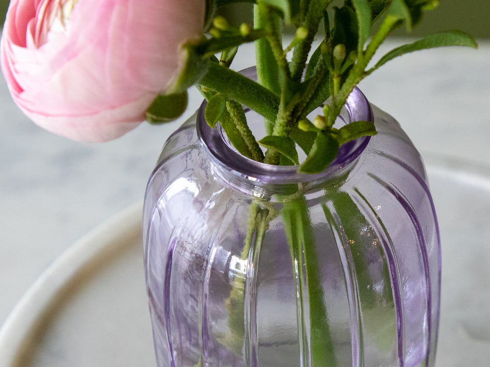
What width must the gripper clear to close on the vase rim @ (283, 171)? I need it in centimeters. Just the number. 4.3
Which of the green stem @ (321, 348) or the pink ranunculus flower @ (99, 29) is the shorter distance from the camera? pink ranunculus flower
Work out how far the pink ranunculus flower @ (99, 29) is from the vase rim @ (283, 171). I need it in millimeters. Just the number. 81
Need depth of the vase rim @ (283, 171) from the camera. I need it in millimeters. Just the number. 356
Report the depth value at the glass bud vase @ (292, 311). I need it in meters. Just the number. 0.377
